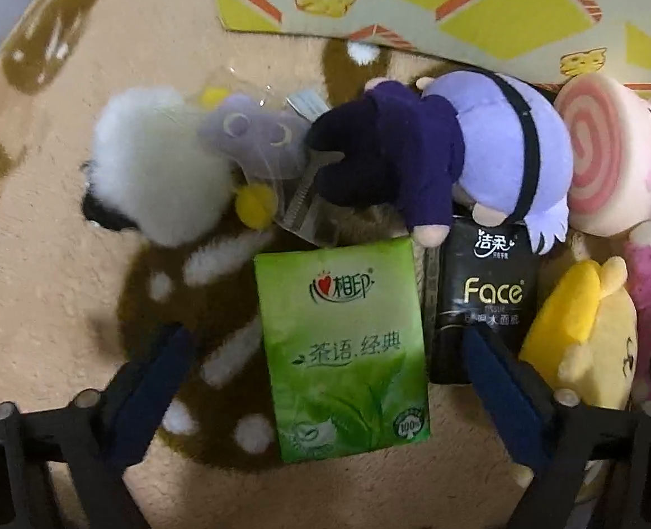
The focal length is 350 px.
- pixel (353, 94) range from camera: 13.9 cm
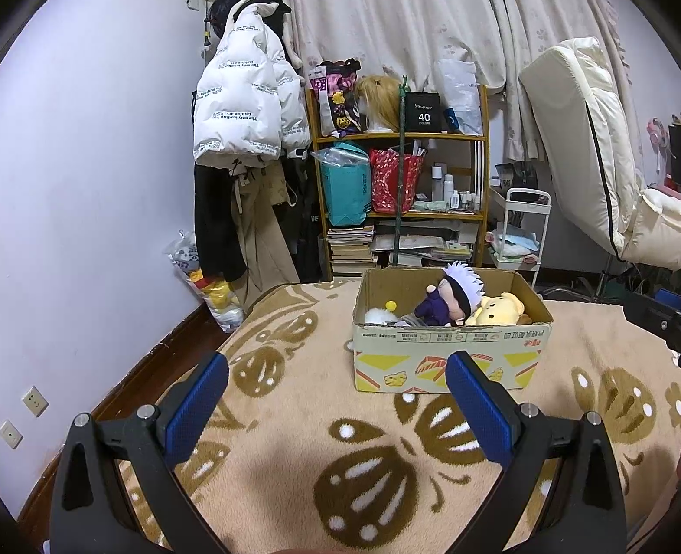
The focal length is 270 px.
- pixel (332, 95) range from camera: 83.0 cm
